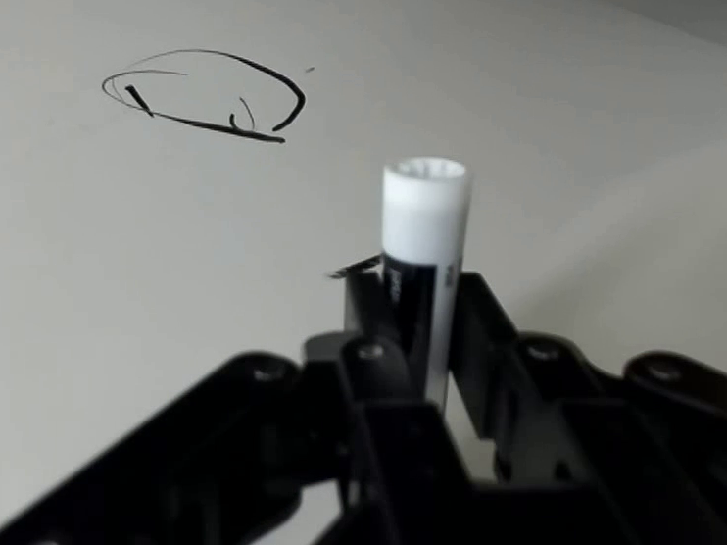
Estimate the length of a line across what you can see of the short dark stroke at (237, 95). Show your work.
Actual size ≈ 9.3 cm
Edge pixels: (124, 71), (302, 109)
Apparent size = √((302 − 124)² + (109 − 71)²) = 182 px
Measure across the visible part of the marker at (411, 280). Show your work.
Actual size ≈ 1.6 cm
Edge pixels: (382, 278), (456, 284)
Apparent size = √((456 − 382)² + (284 − 278)²) = 74 px
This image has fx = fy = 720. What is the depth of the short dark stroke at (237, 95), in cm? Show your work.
Distance from the camera = focal length × actual size ÷ apparent size = 720 × 9.3 ÷ 182 = 36.8 cm
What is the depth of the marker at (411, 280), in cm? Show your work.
Distance from the camera = focal length × actual size ÷ apparent size = 720 × 1.6 ÷ 74 = 15.6 cm
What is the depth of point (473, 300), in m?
0.15
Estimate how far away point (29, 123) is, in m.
0.33
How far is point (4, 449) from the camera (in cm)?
20.7
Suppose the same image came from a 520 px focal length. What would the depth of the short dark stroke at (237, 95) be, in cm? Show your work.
Distance from the camera = focal length × actual size ÷ apparent size = 520 × 9.3 ÷ 182 = 26.6 cm
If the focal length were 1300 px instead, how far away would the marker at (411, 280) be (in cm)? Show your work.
Distance from the camera = focal length × actual size ÷ apparent size = 1300 × 1.6 ÷ 74 = 28.1 cm
